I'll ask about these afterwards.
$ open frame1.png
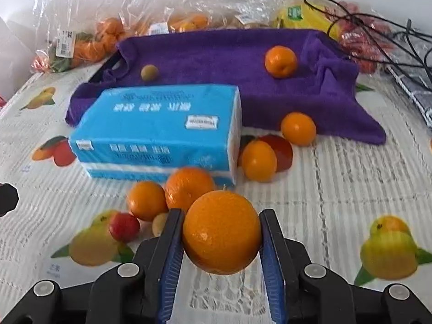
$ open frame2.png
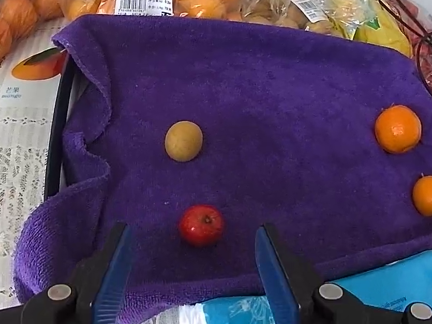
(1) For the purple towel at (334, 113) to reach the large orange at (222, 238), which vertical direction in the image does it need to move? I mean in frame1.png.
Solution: Down
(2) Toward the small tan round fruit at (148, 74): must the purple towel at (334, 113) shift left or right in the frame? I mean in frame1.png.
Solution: Left
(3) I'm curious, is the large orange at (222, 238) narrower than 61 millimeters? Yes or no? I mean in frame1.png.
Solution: Yes
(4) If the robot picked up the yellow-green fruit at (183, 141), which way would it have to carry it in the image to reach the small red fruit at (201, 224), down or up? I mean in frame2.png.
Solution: Down
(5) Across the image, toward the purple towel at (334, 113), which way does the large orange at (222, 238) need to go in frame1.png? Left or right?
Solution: Right
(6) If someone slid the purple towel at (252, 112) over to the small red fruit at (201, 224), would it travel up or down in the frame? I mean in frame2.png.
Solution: Down
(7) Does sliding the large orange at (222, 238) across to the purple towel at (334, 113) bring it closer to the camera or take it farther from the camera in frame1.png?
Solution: Farther
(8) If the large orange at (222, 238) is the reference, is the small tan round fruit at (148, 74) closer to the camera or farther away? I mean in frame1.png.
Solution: Farther
